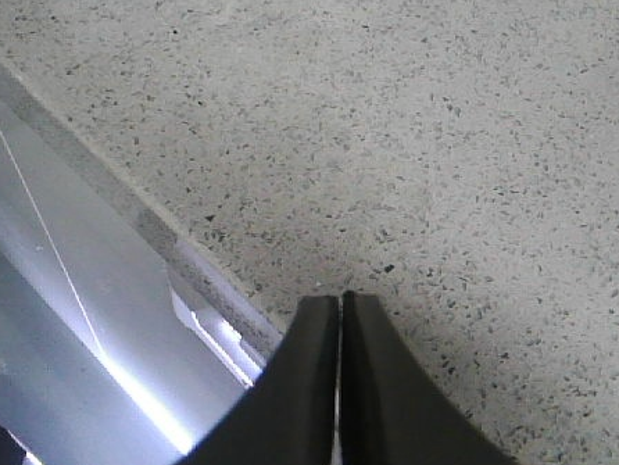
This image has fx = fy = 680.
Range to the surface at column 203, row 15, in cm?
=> 29
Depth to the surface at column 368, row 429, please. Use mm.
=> 78
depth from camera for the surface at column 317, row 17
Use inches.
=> 12
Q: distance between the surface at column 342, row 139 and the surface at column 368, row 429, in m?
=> 0.20
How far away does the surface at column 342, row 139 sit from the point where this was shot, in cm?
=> 27
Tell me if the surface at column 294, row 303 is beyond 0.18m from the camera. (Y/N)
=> Y.
